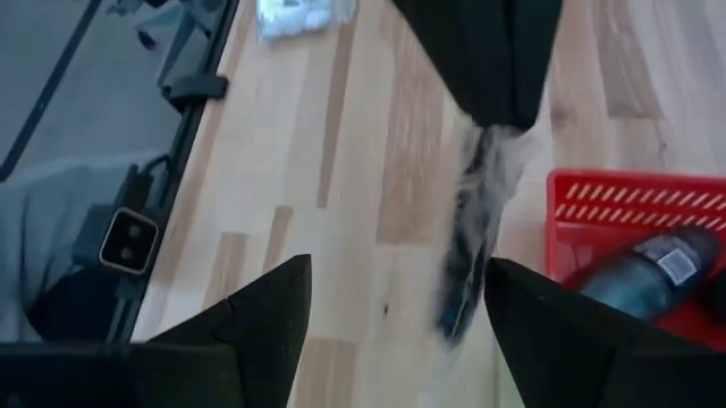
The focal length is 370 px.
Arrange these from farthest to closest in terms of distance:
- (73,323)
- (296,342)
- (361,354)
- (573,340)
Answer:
(73,323) → (361,354) → (296,342) → (573,340)

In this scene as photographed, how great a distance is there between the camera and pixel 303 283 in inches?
3.67

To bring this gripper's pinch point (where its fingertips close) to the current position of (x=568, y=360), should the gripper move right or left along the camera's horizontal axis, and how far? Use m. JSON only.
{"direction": "right", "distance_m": 0.028}

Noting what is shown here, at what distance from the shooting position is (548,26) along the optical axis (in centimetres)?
6.9

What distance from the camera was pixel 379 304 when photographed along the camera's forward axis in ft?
0.876

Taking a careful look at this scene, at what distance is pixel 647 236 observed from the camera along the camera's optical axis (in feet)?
0.770

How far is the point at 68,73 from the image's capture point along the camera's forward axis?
1755 millimetres

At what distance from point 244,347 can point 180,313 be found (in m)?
0.266

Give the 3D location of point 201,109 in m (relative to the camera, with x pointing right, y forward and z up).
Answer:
(-0.161, 0.366, 0.096)

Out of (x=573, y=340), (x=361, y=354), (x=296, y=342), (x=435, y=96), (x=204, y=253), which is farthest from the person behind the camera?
(x=435, y=96)

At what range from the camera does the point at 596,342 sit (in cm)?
6.1

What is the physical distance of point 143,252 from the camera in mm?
294

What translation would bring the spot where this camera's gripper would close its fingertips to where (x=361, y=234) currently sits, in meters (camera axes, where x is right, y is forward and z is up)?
(-0.012, 0.181, -0.004)

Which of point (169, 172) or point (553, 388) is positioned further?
point (169, 172)

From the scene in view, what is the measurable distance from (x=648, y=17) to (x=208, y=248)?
432mm

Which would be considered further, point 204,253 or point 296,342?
point 204,253

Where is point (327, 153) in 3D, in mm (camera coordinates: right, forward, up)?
(-31, 323, 46)

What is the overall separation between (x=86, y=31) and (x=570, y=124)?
2.360 meters

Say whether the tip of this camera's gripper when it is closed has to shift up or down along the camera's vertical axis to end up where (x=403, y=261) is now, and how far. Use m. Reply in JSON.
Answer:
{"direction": "down", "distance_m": 0.023}

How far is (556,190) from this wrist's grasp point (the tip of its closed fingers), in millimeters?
172

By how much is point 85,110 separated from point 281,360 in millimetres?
2033

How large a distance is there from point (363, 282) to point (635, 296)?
168 mm

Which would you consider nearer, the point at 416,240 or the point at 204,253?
the point at 416,240

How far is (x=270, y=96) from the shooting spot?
35.8cm

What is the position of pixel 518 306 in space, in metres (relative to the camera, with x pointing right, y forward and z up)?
(0.036, 0.085, -0.023)

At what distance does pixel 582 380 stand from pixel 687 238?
9.07 inches

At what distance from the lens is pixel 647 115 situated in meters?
0.289
